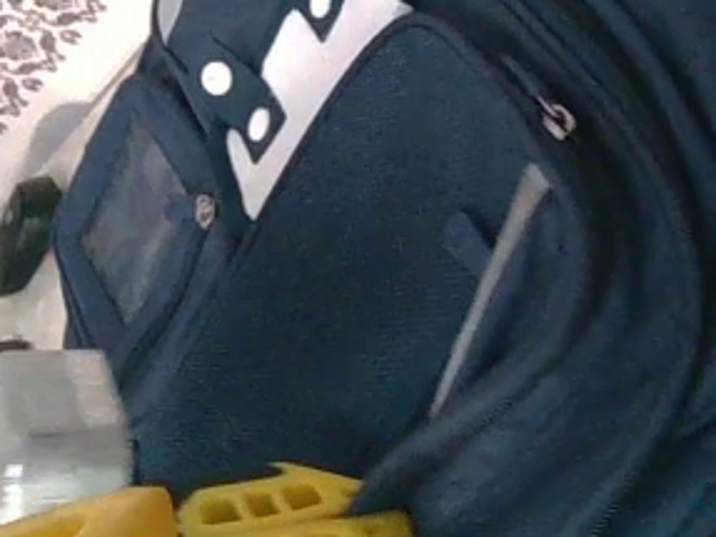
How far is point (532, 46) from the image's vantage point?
0.296 metres

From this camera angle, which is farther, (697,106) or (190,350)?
(190,350)

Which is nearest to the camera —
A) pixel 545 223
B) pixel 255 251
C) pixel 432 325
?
pixel 545 223

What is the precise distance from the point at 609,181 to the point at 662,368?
52mm

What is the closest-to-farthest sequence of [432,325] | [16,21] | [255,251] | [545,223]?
[545,223], [432,325], [255,251], [16,21]

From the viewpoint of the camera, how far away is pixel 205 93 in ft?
1.477

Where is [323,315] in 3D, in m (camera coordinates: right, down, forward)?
(-0.012, 0.016, 0.353)

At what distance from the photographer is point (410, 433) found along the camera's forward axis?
11.72 inches

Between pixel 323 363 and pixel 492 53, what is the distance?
122 millimetres

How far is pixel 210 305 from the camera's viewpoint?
40.9 cm

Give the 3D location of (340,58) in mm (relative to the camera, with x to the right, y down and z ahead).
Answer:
(-6, -79, 365)

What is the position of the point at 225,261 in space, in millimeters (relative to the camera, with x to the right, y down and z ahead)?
(-55, -4, 424)

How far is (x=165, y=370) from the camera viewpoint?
441mm

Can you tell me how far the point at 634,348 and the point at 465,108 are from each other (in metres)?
0.102

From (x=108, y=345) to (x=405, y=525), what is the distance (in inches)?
10.27

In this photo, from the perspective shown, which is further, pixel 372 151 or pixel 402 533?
pixel 372 151

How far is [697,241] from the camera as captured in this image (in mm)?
244

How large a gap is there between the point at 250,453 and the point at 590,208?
17.5cm

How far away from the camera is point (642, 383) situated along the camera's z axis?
0.239 m

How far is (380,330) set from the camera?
325mm

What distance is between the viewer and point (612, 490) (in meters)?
0.246

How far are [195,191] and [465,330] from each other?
0.213m

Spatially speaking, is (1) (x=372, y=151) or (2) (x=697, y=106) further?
(1) (x=372, y=151)
